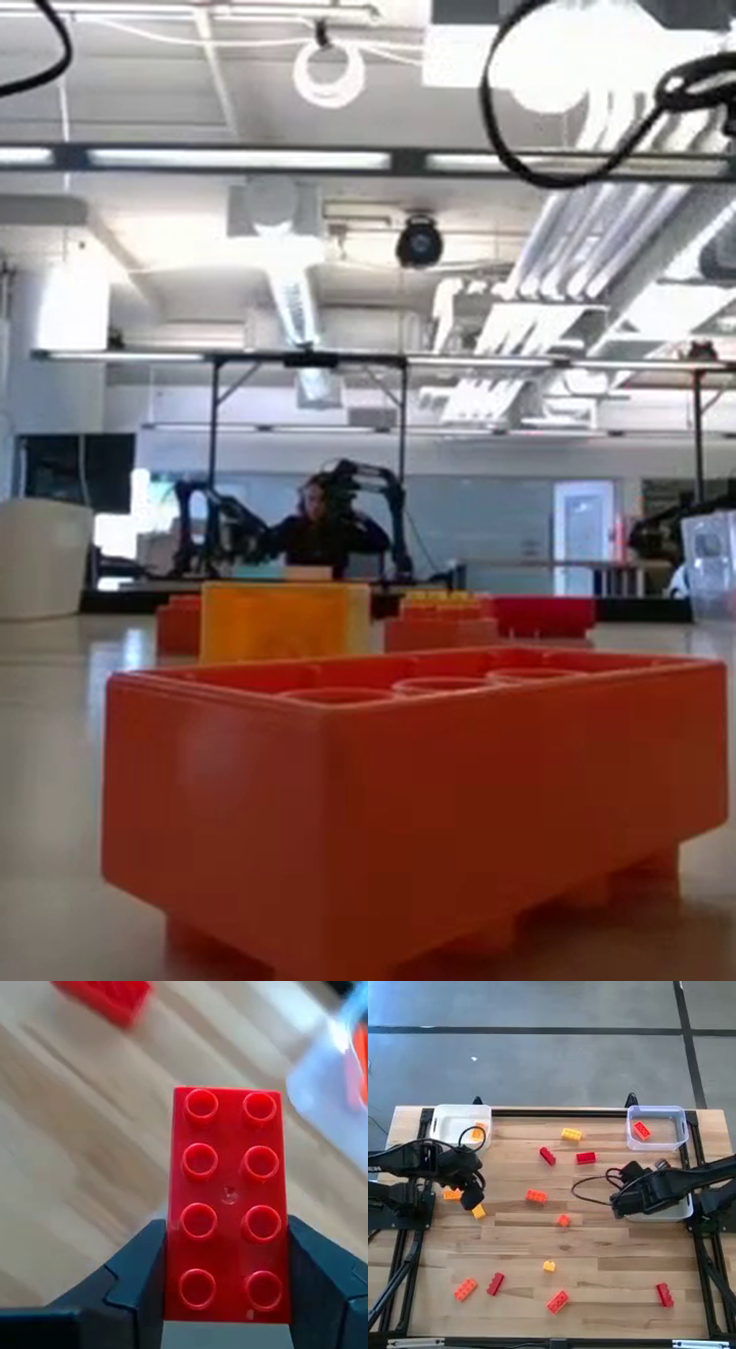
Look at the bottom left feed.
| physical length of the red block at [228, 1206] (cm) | 6.2 |
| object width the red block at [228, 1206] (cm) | 3.0 |
